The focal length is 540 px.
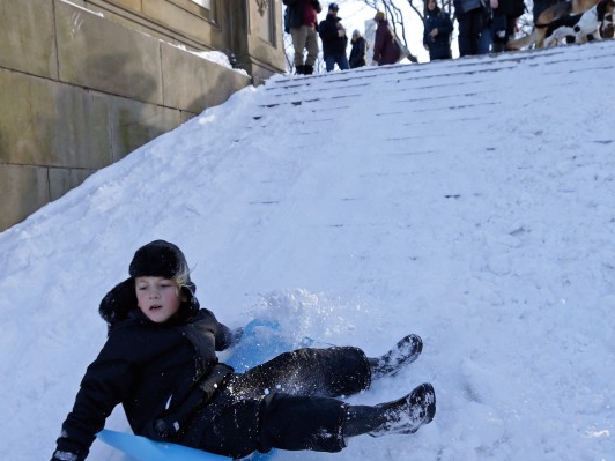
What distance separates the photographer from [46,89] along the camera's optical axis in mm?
4388

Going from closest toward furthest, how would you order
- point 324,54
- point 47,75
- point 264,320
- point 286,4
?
point 264,320 → point 47,75 → point 286,4 → point 324,54

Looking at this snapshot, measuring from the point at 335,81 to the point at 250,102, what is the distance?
3.27 feet

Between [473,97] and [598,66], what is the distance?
1.11m

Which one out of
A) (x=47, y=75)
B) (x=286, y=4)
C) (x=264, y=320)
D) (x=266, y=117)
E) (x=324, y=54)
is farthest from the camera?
(x=324, y=54)

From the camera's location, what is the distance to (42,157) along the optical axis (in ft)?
14.2

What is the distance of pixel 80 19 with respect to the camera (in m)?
4.73

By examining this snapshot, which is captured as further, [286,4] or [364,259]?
[286,4]

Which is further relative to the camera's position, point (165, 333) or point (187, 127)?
point (187, 127)

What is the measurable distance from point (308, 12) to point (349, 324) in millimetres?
6369

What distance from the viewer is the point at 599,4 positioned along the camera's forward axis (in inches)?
253

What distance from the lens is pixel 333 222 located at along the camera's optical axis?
3557 mm

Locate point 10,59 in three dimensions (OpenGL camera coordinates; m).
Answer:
(-2.19, 1.27, -4.10)

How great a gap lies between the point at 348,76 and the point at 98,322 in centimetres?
409

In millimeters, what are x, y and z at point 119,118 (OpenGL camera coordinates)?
(-1765, 1063, -5176)

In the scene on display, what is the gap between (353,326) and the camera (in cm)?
259

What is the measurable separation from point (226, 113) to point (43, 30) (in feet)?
6.56

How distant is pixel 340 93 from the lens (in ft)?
18.6

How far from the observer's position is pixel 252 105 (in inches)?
237

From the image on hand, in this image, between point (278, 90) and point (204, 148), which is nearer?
point (204, 148)

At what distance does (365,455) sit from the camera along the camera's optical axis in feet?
6.07

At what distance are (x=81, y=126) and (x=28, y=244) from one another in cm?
147

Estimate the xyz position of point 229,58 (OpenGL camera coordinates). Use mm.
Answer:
(-1103, 2456, -7690)
